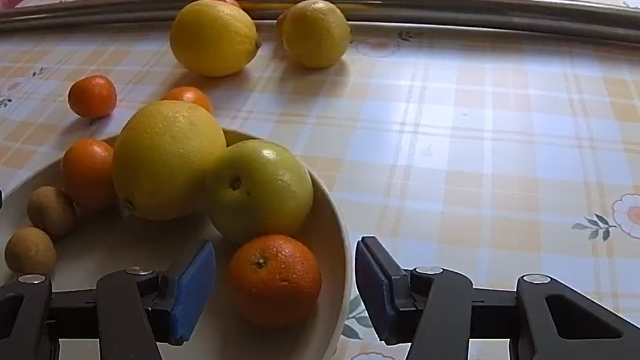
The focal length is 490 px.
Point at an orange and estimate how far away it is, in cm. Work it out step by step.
Position in the image: (275, 279)
Edge pixels: (227, 281), (322, 281)
Size in pixels = 322 - 227 = 95 px
True size ≈ 3.6 cm
Distance from the camera = focal length * true size / size in pixels = 490 * 3.6 / 95 = 18.6 cm
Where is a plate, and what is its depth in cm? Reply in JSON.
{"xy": [331, 233], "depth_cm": 19.6}
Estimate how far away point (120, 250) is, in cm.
23.3
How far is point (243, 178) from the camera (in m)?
0.20
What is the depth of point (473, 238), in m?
0.21
